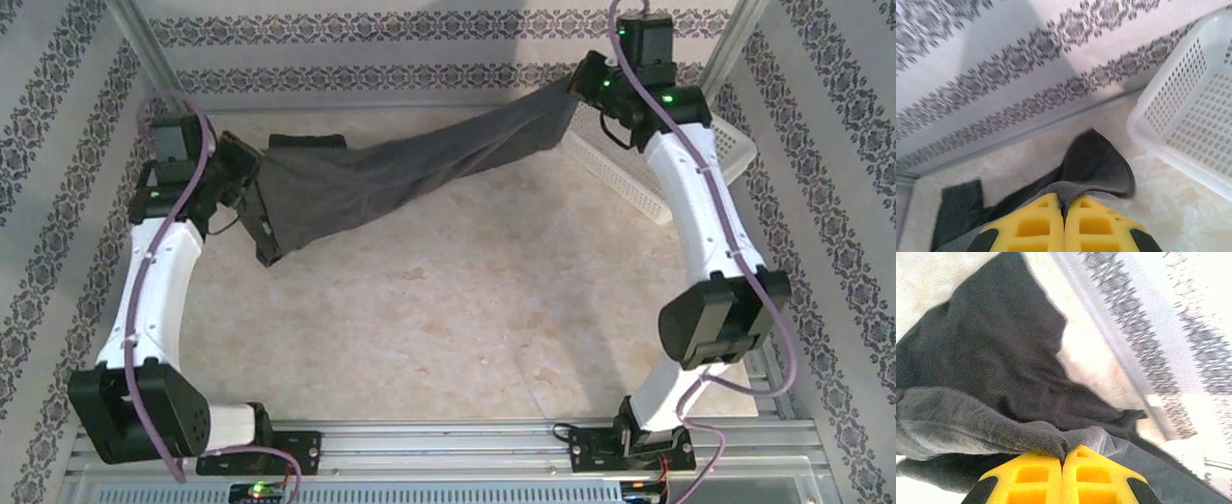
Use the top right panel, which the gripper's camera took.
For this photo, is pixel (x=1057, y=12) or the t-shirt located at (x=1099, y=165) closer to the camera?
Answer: Pixel (x=1057, y=12)
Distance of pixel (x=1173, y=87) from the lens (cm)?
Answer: 36 centimeters
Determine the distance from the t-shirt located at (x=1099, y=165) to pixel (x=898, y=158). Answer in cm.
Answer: 66 centimeters
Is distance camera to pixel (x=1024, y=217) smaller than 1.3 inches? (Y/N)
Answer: N
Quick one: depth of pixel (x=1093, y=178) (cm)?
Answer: 43 centimeters
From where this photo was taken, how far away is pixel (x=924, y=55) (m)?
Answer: 0.35 meters
